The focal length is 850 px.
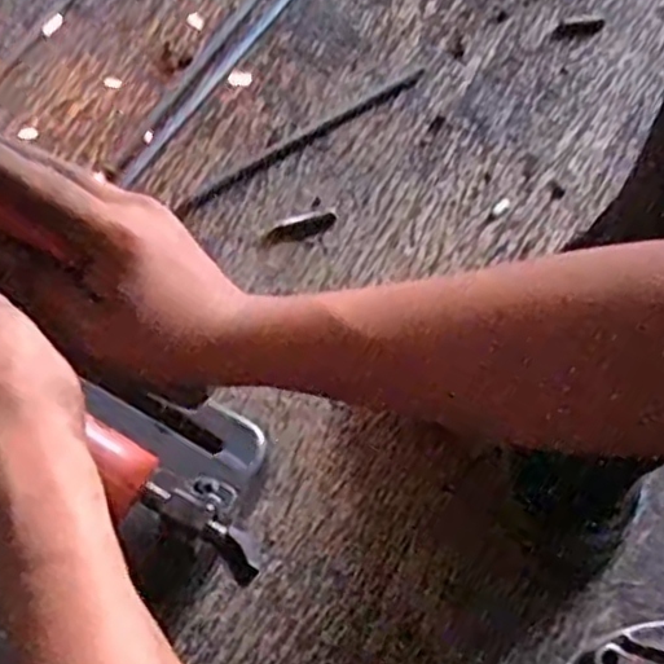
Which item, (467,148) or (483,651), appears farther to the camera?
(467,148)

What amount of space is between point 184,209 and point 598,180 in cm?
40.6

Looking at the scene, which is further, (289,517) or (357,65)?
(357,65)

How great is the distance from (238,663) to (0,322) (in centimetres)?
45.0

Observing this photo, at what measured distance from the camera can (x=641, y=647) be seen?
65.3 cm

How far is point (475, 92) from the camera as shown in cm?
86.5

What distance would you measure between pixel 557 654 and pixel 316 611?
0.197 metres

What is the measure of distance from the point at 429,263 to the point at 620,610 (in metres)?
0.345

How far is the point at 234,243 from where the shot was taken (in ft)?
2.610

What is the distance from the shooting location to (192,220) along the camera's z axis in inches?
31.68

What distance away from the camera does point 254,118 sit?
84.1 cm

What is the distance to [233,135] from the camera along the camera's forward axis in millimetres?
834

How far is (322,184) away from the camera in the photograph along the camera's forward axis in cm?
82.5

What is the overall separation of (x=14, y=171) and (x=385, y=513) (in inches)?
18.09

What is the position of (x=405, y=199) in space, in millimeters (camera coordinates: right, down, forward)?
(71, -127, 824)

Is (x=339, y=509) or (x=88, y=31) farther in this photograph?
(x=88, y=31)

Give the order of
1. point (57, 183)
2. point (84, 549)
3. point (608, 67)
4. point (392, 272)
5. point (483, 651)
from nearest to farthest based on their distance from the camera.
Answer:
point (84, 549), point (57, 183), point (483, 651), point (392, 272), point (608, 67)

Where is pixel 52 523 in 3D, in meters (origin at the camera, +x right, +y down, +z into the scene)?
(-0.089, 0.061, 0.270)

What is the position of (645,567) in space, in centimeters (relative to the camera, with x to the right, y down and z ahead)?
(25.7, 19.3, 69.6)

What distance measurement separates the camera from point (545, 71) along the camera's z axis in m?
0.880

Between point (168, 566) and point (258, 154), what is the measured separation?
394 millimetres

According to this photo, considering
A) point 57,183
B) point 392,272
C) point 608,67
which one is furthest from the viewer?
point 608,67

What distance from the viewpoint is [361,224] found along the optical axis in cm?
81.5
